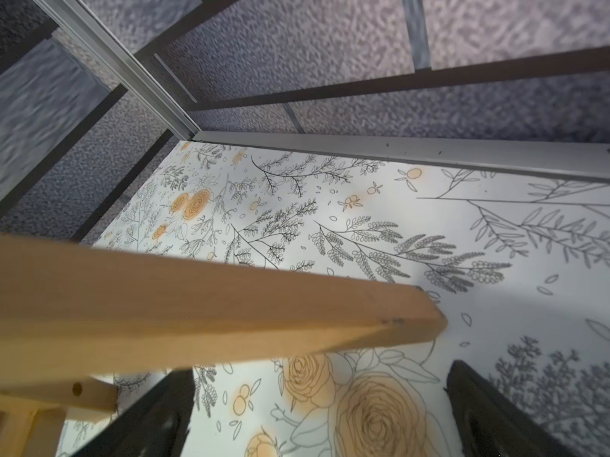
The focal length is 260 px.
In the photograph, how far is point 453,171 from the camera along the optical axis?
0.143 m

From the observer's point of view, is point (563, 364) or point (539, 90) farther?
point (539, 90)

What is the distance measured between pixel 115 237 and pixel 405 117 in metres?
0.392

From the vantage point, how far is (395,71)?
0.174 meters

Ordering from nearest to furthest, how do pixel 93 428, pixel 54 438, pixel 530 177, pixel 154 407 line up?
pixel 154 407 → pixel 530 177 → pixel 54 438 → pixel 93 428

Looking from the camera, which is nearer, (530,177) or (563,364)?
(563,364)

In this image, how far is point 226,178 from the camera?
0.287 meters

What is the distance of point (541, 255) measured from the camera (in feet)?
0.333

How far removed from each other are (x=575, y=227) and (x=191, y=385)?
16.3cm

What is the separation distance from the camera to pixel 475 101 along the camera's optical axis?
0.157 meters

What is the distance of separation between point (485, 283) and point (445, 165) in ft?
0.233

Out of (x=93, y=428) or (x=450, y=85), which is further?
(x=93, y=428)

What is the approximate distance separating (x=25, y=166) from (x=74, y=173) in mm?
50

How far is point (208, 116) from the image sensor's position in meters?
0.416

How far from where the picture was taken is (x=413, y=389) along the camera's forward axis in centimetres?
10.2

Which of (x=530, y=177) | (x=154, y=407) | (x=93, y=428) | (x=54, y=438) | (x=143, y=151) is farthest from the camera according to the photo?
(x=143, y=151)

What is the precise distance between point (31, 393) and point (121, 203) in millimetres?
388

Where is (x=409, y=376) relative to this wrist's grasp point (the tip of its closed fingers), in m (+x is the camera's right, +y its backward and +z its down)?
(0.038, -0.010, 0.007)

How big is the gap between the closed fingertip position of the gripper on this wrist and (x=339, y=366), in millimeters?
31

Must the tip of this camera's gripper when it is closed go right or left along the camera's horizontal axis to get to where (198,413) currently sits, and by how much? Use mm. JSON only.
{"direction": "left", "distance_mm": 67}

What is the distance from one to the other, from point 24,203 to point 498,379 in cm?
56.2

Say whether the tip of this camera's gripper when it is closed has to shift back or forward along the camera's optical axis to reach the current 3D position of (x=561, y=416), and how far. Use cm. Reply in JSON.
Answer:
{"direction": "back", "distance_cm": 1.7}

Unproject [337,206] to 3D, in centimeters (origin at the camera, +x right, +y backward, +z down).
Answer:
(2.3, -17.7, -1.4)

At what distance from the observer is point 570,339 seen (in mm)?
85

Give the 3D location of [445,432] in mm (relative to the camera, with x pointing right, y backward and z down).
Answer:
(51, -90, 70)

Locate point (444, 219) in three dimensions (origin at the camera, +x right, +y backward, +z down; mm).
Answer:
(74, -132, -4)

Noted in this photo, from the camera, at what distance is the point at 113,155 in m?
0.444
